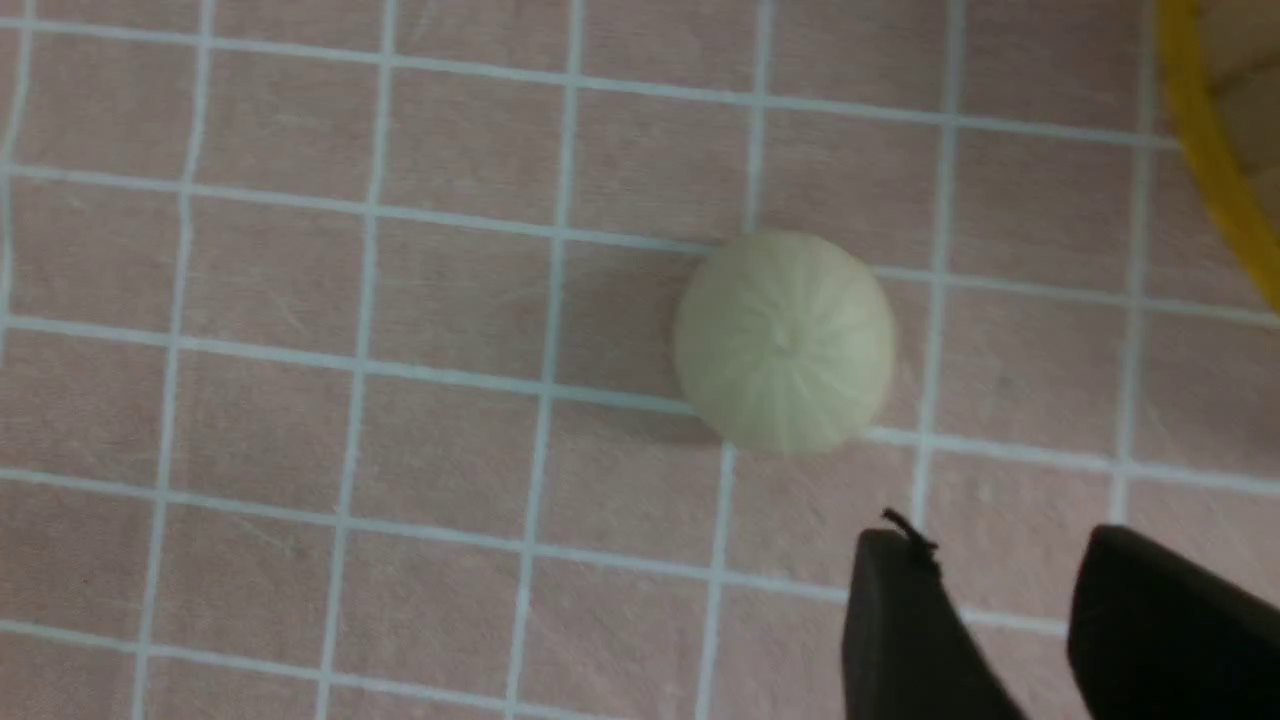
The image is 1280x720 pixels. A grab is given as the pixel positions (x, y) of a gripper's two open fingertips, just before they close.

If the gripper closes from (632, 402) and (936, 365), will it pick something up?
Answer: Yes

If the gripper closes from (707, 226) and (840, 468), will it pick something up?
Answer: Yes

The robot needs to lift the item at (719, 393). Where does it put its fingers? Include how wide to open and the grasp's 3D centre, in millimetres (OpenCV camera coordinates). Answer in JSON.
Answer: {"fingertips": [[688, 218], [870, 472]], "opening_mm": 77, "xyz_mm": [33, -7, 222]}

